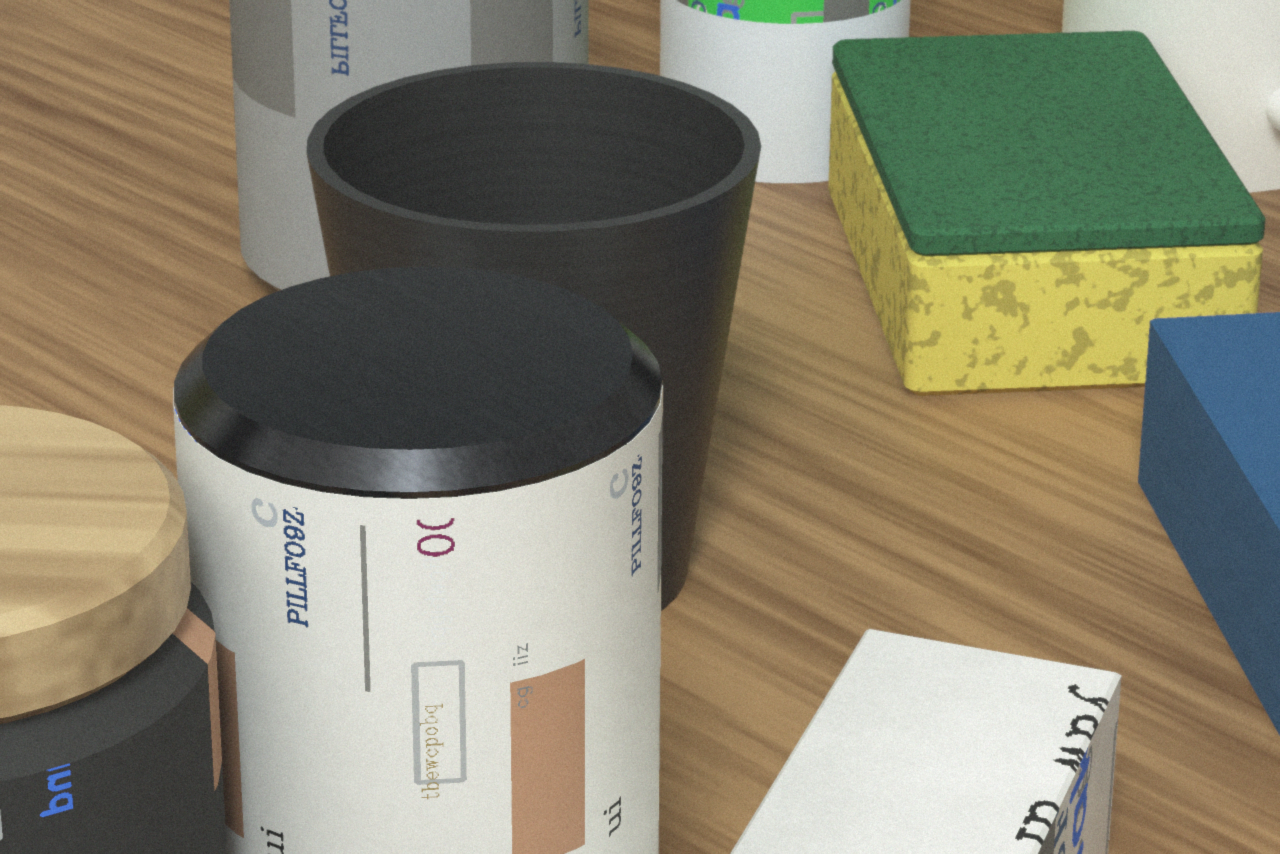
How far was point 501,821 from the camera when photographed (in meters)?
0.488

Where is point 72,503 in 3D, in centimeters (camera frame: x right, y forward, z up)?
(-7.2, 46.1, -1.0)

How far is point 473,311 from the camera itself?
0.504 metres

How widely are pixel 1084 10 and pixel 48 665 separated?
18.75 inches

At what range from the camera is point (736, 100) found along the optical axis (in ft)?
2.815

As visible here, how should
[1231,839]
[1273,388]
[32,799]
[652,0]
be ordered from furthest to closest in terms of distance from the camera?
[652,0]
[1273,388]
[1231,839]
[32,799]

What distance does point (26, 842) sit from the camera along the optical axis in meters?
0.444

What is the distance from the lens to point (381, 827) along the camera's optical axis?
48.6 cm

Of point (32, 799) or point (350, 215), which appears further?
point (350, 215)

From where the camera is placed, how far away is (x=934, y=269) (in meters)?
0.746

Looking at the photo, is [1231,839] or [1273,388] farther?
[1273,388]

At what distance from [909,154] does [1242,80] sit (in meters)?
0.110

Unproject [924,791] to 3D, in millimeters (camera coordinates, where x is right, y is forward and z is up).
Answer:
(43, 550, -55)

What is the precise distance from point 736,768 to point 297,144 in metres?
0.208

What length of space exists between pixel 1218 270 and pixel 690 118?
0.136 meters

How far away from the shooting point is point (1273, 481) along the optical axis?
646mm

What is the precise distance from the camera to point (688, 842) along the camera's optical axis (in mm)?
607

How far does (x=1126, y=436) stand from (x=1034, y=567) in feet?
0.201

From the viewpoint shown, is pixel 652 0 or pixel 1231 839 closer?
pixel 1231 839

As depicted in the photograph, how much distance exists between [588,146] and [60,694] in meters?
0.270

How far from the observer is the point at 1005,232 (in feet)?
2.442

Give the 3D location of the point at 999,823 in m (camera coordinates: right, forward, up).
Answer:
(0.054, 0.542, -0.059)

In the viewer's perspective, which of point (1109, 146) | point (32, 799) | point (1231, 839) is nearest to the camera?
point (32, 799)
